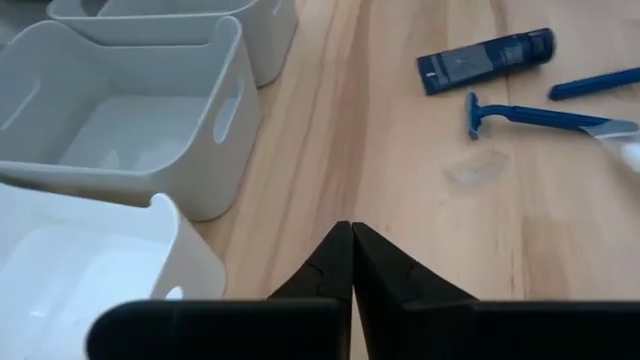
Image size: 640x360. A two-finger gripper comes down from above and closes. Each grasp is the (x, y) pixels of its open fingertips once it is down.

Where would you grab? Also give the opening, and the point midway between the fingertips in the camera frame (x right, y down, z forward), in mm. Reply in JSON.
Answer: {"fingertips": [[469, 36], [509, 95]], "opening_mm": 79, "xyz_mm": [142, -102, 277]}

